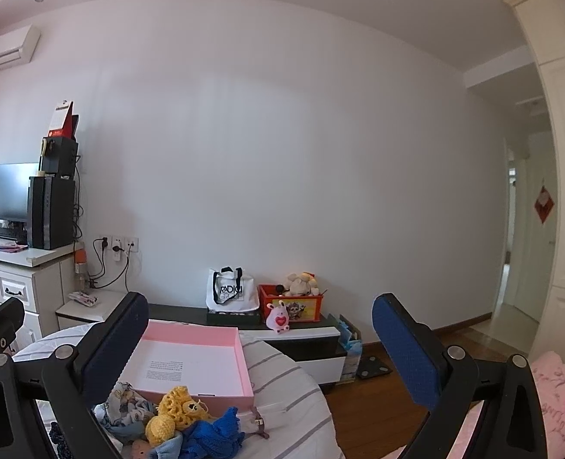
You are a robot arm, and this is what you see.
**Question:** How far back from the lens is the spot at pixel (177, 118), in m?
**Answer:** 1.46 meters

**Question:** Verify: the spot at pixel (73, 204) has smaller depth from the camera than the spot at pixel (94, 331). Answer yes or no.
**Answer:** no

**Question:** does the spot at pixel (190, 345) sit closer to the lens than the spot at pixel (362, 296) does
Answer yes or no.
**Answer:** yes

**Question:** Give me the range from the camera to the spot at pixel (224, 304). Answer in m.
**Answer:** 1.45 meters

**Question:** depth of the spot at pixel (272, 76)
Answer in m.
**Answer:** 1.60 meters

